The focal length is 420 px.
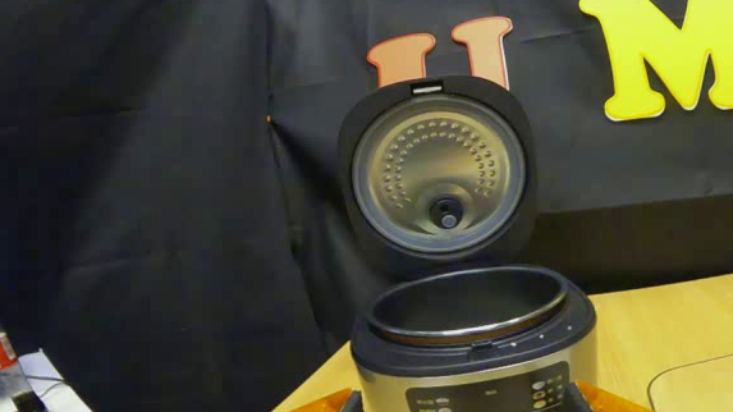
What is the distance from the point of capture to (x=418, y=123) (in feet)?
1.317

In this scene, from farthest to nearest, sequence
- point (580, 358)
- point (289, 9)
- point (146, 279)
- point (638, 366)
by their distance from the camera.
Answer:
point (289, 9)
point (146, 279)
point (638, 366)
point (580, 358)

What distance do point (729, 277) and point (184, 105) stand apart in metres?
1.170

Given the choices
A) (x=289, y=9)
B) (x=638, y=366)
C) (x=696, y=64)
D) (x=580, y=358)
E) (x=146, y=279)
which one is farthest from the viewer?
(x=289, y=9)

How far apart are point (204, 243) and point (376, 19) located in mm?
659

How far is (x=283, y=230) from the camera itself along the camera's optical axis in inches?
35.90

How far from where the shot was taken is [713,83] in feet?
1.481

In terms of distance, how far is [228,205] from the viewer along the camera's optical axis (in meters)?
0.856

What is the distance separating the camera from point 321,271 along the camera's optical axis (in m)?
0.902

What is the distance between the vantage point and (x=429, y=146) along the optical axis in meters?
0.414

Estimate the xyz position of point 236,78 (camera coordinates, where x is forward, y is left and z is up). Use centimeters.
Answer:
(89.5, 32.6, 33.8)

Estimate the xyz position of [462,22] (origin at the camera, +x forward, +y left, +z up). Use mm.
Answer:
(715, -169, 417)

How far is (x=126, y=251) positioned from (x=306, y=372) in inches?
19.99

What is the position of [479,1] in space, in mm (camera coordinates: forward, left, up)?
(694, -198, 467)

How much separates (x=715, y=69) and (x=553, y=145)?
1.100 feet

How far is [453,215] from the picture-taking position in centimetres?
43.5

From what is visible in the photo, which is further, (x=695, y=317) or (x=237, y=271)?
(x=237, y=271)

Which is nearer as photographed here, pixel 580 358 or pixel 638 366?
pixel 580 358

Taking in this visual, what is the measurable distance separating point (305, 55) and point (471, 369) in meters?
0.869

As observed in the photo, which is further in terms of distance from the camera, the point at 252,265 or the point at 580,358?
the point at 252,265

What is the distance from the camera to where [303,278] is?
0.910m

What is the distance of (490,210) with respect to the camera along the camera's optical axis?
0.426 m

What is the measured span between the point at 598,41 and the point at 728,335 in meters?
0.574
